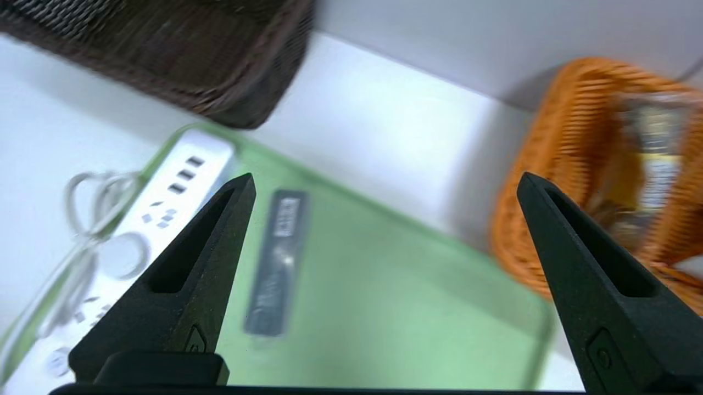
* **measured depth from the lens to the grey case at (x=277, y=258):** 305 millimetres.
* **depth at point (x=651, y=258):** 290 millimetres.
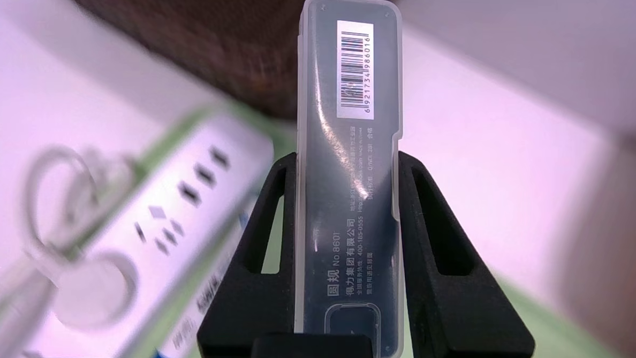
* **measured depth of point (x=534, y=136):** 286 millimetres.
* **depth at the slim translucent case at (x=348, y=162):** 122 millimetres.
